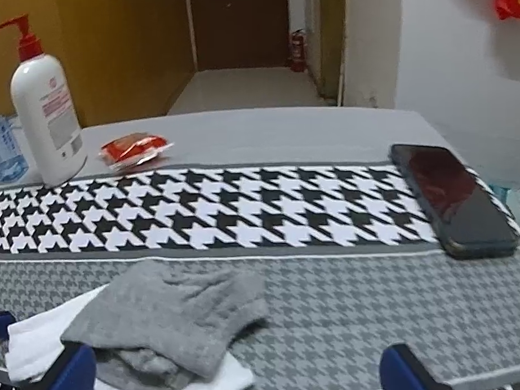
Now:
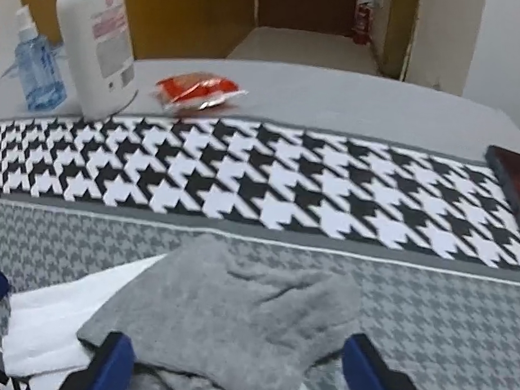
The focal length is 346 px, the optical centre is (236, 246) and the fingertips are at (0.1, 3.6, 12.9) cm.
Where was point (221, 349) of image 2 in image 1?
[160, 330]
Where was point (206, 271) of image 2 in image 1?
[147, 283]
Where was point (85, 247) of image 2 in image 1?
[60, 285]
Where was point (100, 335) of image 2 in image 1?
[76, 335]
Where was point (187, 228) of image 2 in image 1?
[135, 259]
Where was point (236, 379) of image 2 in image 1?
[171, 347]
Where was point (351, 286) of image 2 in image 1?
[254, 275]
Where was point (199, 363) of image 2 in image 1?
[144, 339]
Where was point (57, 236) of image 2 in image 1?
[37, 281]
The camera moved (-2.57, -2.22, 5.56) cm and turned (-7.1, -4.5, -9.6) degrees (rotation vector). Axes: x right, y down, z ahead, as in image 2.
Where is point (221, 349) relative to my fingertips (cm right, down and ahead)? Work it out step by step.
In image 1: (160, 330)
Lens distortion: small
Without the rotation = (160, 330) rotated by (7.1, 4.5, 9.6) degrees = (180, 274)
Disparity in y = 274 - 349 = -75 px
Pixels from centre = 274 - 246 = 28 px
Depth = (focal length * move down - pixels from centre * move ahead) / disparity = (346 * (-2.22) - 28 * 5.56) / (-75) = (-768.12 - 155.68) / (-75) = -923.8 / (-75) = 12.3 cm
Right of the camera ~ -0.6 cm
Down from the camera ~ 3.8 cm
Offset = (right, down, depth) - fingertips = (-0.6, 3.8, 12.3) - (0.1, 3.6, 12.9) = (-0.7, 0.2, -0.6) cm
Between the fingers? yes
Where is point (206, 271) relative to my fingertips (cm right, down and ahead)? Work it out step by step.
In image 1: (147, 283)
Lens distortion: small
Without the rotation = (147, 283) rotated by (7.1, 4.5, 9.6) degrees = (174, 227)
Disparity in y = 227 - 271 = -44 px
Pixels from centre = 227 - 246 = -19 px
Depth = (focal length * move down - pixels from centre * move ahead) / disparity = (346 * (-2.22) - (-19) * 5.56) / (-44) = (-768.12 - (-105.64)) / (-44) = -662.48 / (-44) = 15.1 cm
Right of the camera = (x - centre x) * depth / focal length = (206 - 236) * 15.1 / 346 = -1.3 cm
Down from the camera = (y - centre y) * depth / focal length = (271 - 246) * 15.1 / 346 = 1.1 cm
Offset = (right, down, depth) - fingertips = (-1.3, 1.1, 15.1) - (0.1, 3.6, 12.9) = (-1.4, -2.5, 2.2) cm
Between the fingers? no
